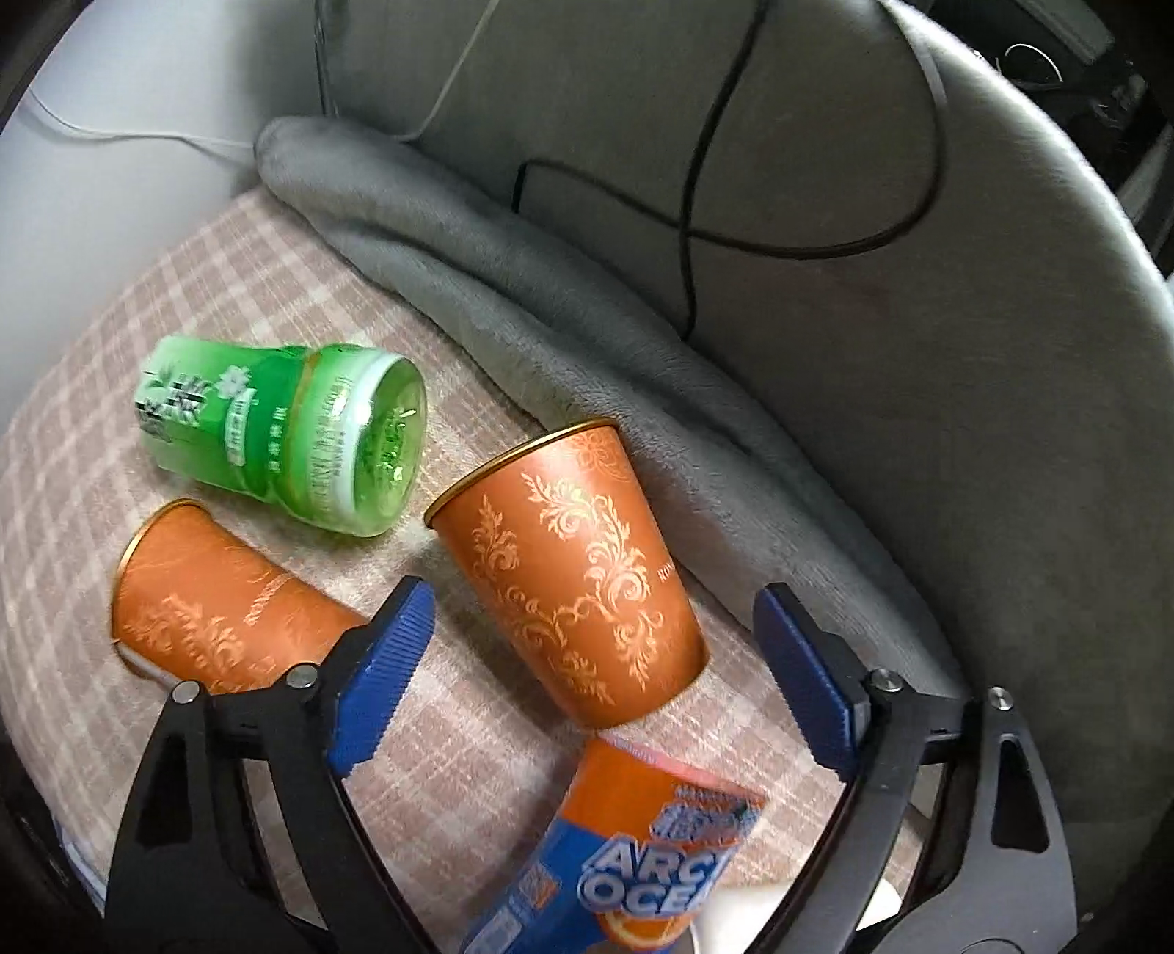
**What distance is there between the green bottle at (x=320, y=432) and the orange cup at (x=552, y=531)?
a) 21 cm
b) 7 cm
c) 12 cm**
b) 7 cm

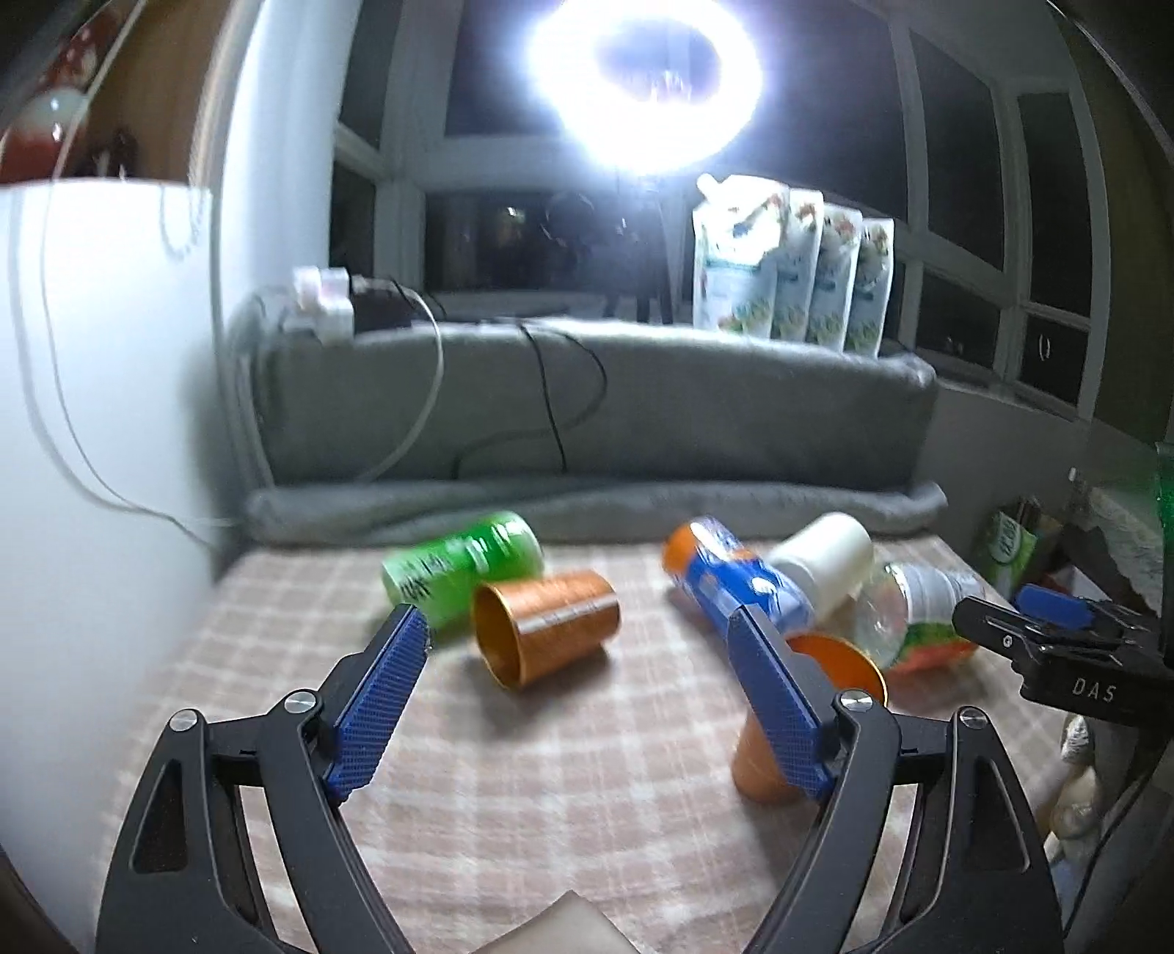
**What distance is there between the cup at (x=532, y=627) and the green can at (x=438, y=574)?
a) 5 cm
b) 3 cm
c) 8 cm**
c) 8 cm

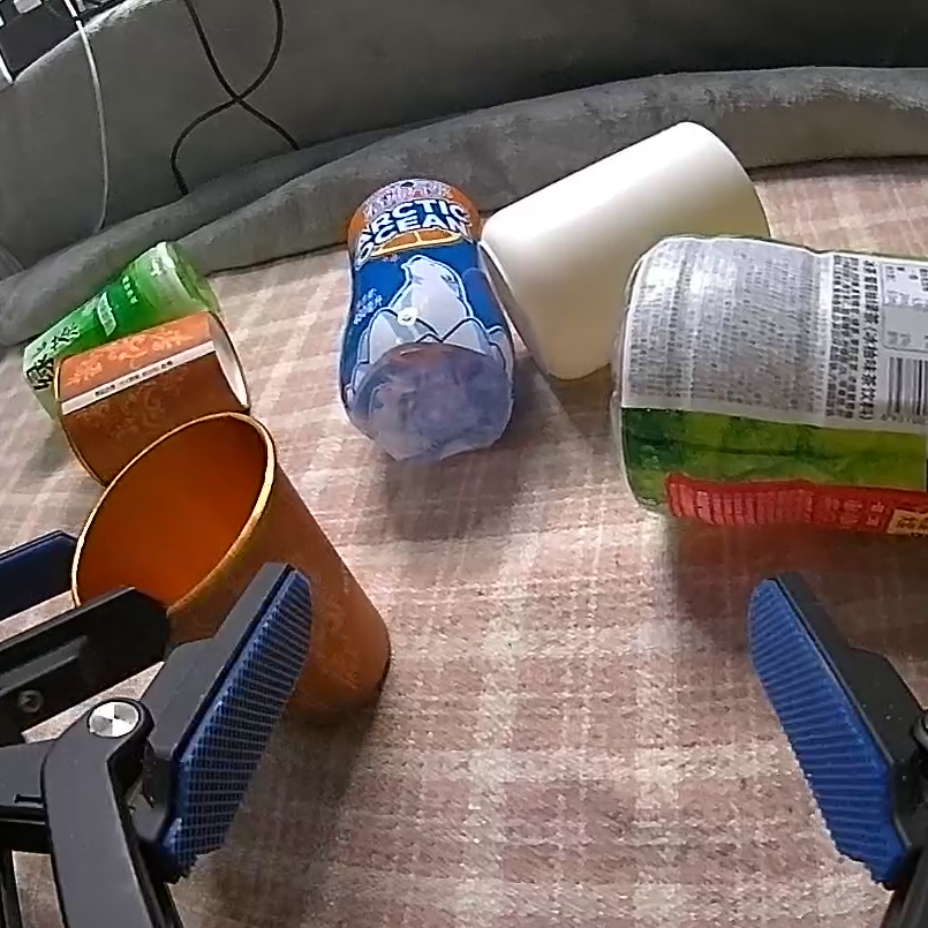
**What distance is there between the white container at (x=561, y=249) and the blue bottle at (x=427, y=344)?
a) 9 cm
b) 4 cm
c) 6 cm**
c) 6 cm

